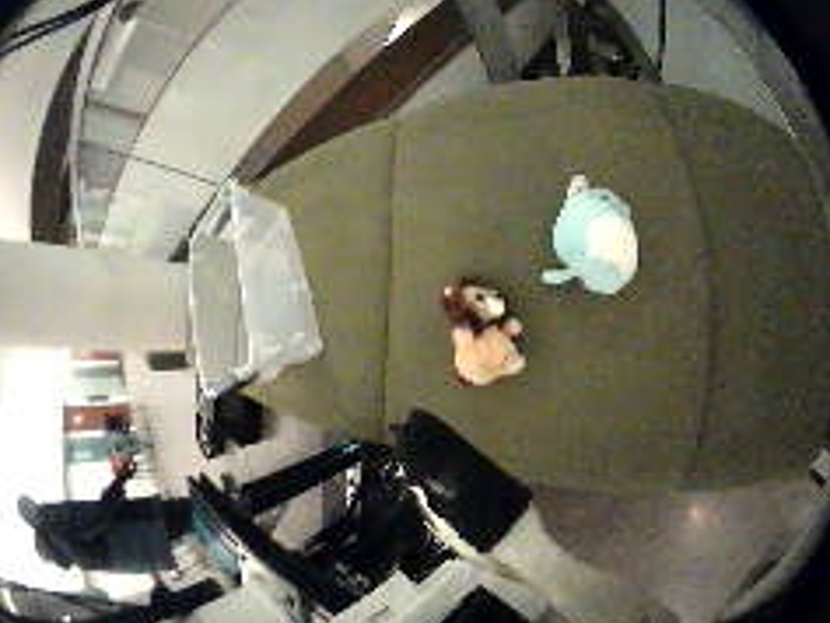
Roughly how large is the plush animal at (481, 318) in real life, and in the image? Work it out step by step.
Actual size ≈ 13.1 cm
Edges: (474, 282), (494, 378)
Apparent size = √((494 - 474)² + (378 - 282)²) = 98 px
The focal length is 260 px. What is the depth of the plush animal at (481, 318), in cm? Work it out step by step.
Depth = focal length × actual size / apparent size = 260 × 13.1 / 98 = 34.8 cm
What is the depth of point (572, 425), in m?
0.326
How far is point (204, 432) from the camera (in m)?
1.662
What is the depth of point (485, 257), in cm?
40.4
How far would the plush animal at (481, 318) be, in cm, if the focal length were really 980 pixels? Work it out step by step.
Depth = focal length × actual size / apparent size = 980 × 13.1 / 98 = 131.0 cm
